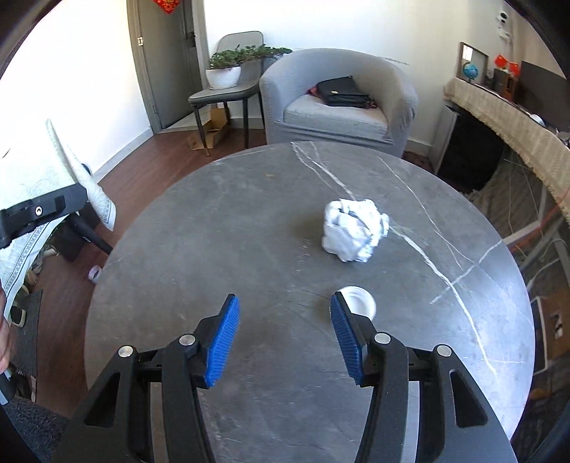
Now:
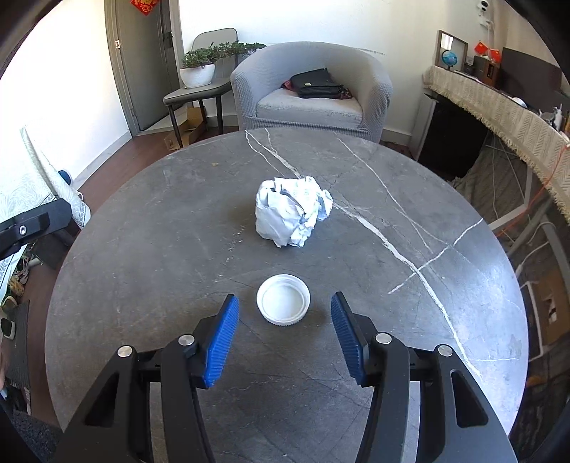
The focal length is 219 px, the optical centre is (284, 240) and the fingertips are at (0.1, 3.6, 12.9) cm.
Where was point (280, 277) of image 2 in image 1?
[349, 289]
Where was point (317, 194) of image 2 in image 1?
[380, 218]
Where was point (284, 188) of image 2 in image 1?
[351, 210]
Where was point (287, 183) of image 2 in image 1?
[353, 206]
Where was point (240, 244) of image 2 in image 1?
[308, 257]
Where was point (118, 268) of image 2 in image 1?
[177, 274]
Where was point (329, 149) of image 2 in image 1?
[373, 168]
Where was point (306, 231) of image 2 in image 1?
[371, 250]
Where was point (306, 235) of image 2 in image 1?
[370, 253]
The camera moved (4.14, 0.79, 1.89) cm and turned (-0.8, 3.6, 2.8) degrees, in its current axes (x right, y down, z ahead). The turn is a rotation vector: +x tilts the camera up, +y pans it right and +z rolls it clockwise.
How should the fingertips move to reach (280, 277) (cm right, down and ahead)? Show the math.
In image 1: (349, 289)
Lens distortion: small
Without the rotation = (349, 289) rotated by (0.8, -3.6, -2.8) degrees = (336, 282)
Parallax in x = 336 - 280 = 56 px
Pixels from centre = 336 - 284 = 52 px
Depth = (focal length · move right - pixels from centre · move ahead) / parallax = (219 · 4.14 - 52 · 1.89) / 56 = (906.66 - 98.28) / 56 = 808.38 / 56 = 14.4 cm
Right of the camera = (x - centre x) · depth / focal length = (280 - 284) · 14.4 / 219 = -0.3 cm
Down from the camera = (y - centre y) · depth / focal length = (277 - 240) · 14.4 / 219 = 2.4 cm
From the fingertips = (right, down, depth) - fingertips = (-0.3, 2.4, 14.4) - (0.1, 3.6, 12.9) = (-0.4, -1.2, 1.5) cm
Would the fingertips close on that exact spot? no
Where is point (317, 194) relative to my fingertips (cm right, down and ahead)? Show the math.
In image 1: (380, 218)
Lens distortion: too large to triangulate
Estimated depth ≈ 14.7 cm
Right of the camera = (x - centre x) · depth / focal length = (317 - 284) · 14.7 / 219 = 2.2 cm
Down from the camera = (y - centre y) · depth / focal length = (194 - 240) · 14.7 / 219 = -3.1 cm
From the fingertips = (right, down, depth) - fingertips = (2.2, -3.1, 14.7) - (0.1, 3.6, 12.9) = (2.1, -6.7, 1.8) cm
Would the fingertips close on that exact spot? no
